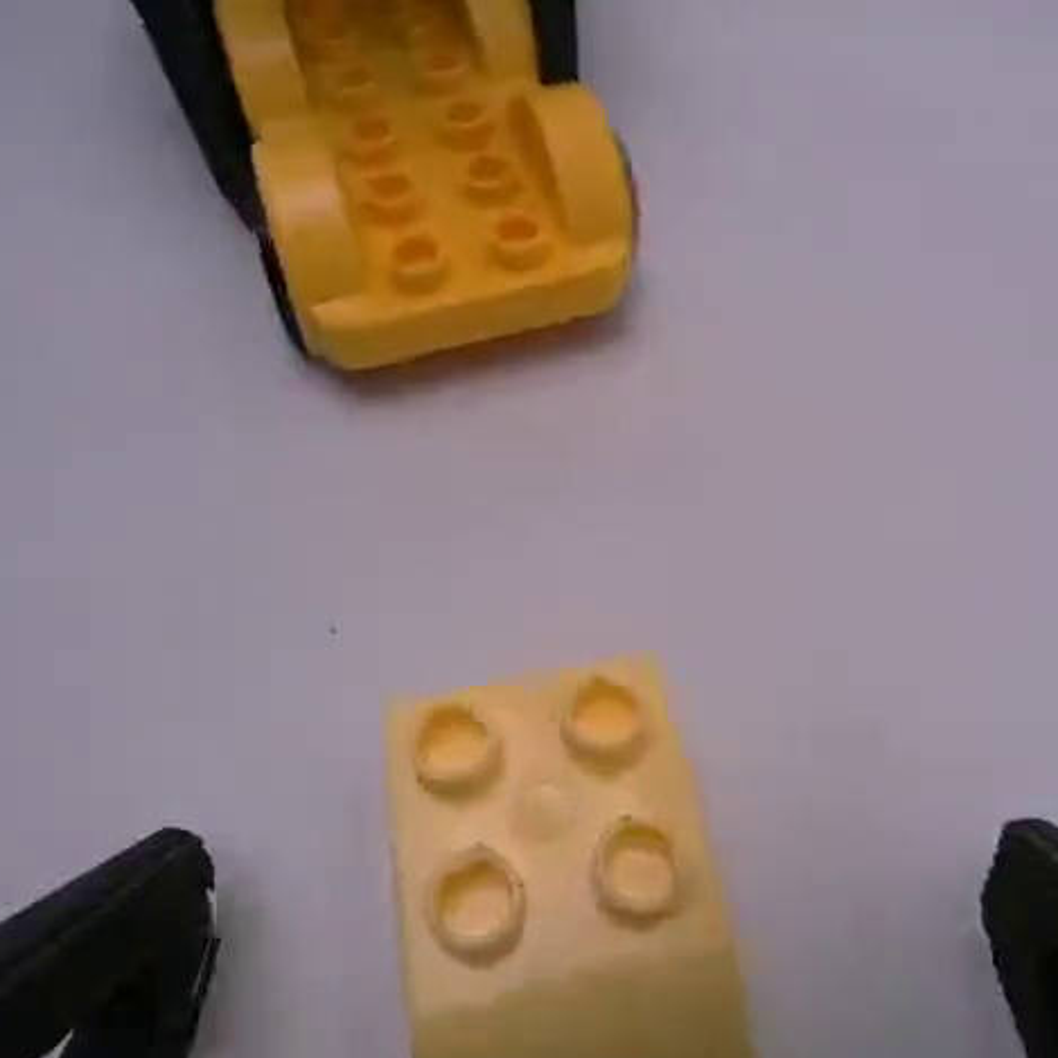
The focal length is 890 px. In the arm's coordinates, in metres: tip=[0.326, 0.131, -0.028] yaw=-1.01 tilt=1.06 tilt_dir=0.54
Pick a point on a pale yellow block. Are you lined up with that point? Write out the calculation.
Pale yellow block: pixel (553, 867)
Where the gripper would land, going straight down: (604, 876)
Gap right in the picture ≈ -0.006 m
Gap up in the picture ≈ 0.000 m
Picture right, in the arm's axes = (cos(yaw), sin(yaw)) = (cos(-1.01), sin(-1.01)) = (0.532, -0.847)
Picture up, in the arm's axes = (-sin(yaw), cos(yaw)) = (0.847, 0.532)
Move = gap right * picture right + gap up * picture up = -0.006 * (0.532, -0.847) + 0.000 * (0.847, 0.532) = (-0.003, 0.005) m
Target = tip + move = (0.326, 0.131) + (-0.003, 0.005) = (0.323, 0.136) m
Distance to move = sqrt((-0.003)^2 + 0.005^2) = 0.006 m
Lined up (within 0.02 m)? 0.006 < 0.02, so yes
